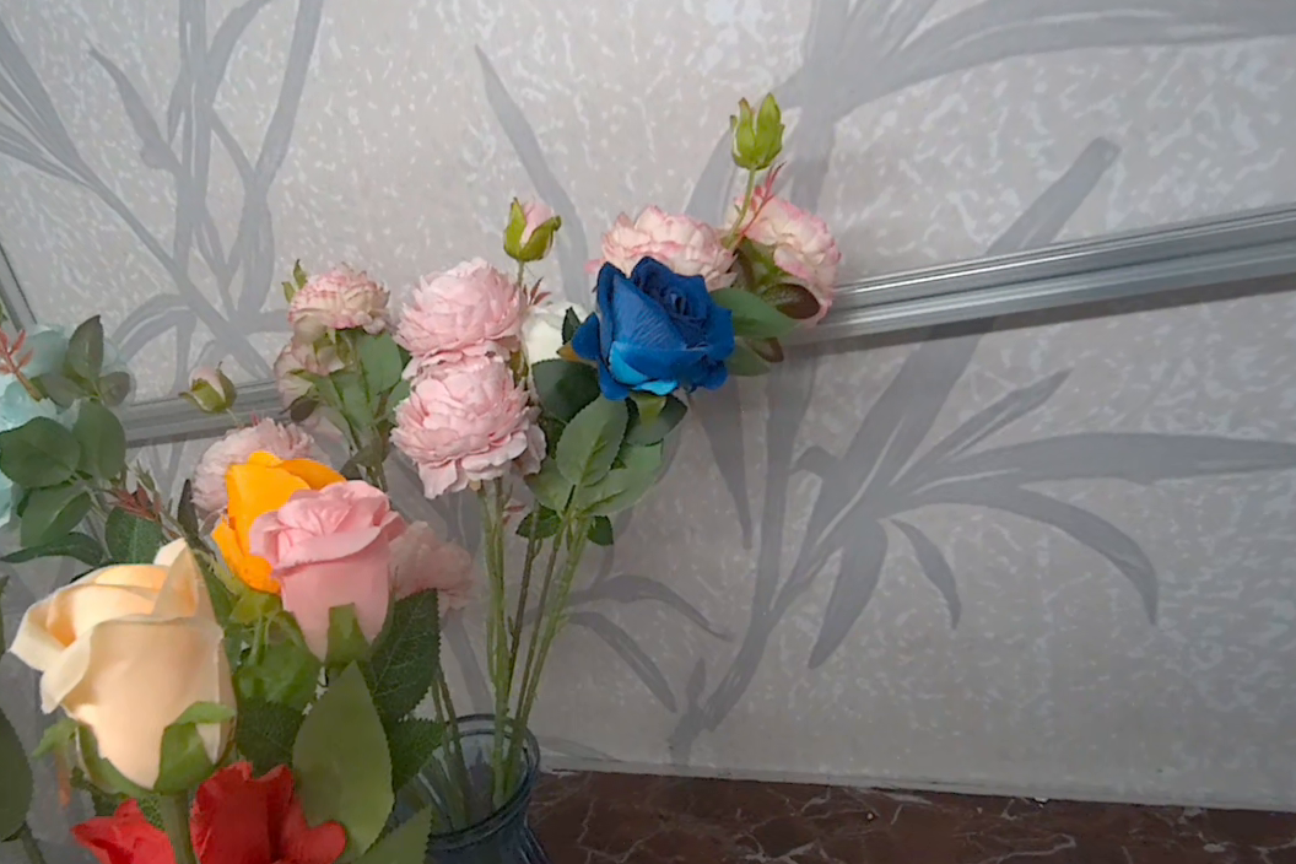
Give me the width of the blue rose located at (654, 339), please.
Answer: Side to side, the width of the blue rose located at (654, 339) is about 7.1 centimetres.
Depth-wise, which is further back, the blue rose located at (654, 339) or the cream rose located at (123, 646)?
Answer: Between the blue rose located at (654, 339) and the cream rose located at (123, 646), the one lying at greater depth is the blue rose.
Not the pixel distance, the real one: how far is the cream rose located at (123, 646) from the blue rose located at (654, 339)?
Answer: The estimated distance from the blue rose located at (654, 339) to the cream rose located at (123, 646) is 24.7 centimetres.
